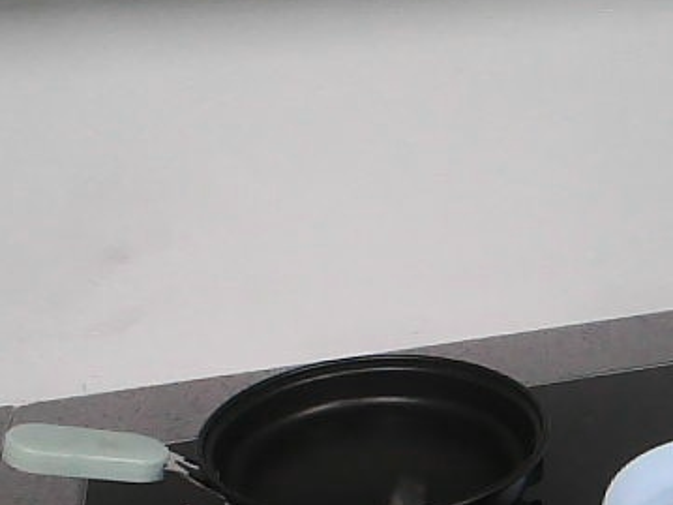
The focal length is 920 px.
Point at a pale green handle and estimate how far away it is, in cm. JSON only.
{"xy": [57, 451], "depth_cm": 37.1}
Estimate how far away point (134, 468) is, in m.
0.384
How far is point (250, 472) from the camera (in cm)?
45.4
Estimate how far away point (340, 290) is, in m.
0.701
